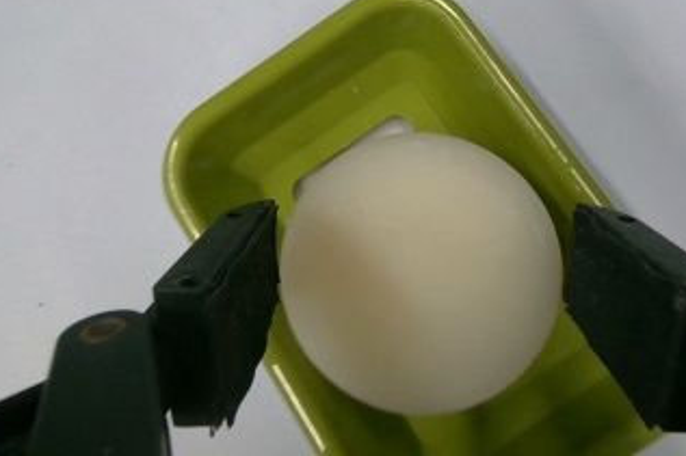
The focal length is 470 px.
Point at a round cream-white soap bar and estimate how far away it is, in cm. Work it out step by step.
Pixel: (423, 256)
Endpoints: (420, 135), (420, 413)
Apparent size = 413 - 135 = 278 px
Actual size ≈ 6.1 cm
Distance = focal length × actual size / apparent size = 470 × 6.1 / 278 = 10.3 cm
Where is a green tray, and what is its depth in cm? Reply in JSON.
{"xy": [397, 61], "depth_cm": 14.0}
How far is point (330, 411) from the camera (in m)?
0.114
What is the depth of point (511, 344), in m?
0.099
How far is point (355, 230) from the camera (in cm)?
10.4
